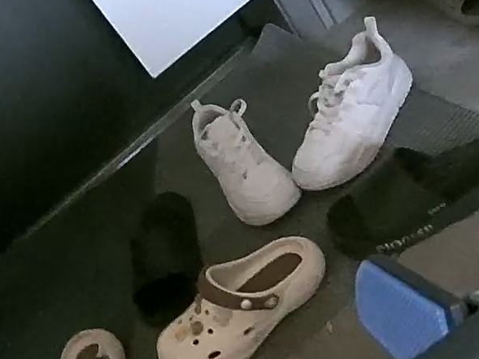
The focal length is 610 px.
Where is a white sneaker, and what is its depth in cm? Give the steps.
Location: (359, 97)
Edge pixels: (316, 92), (389, 128)
Size in pixels = sqrt((389 - 316)^2 + (128 - 92)^2) = 81 px
True size: about 12.7 cm
Distance = focal length * true size / size in pixels = 610 * 12.7 / 81 = 95.6 cm
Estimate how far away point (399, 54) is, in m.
1.018
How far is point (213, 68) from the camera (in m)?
1.374
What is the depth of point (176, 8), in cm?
109.5
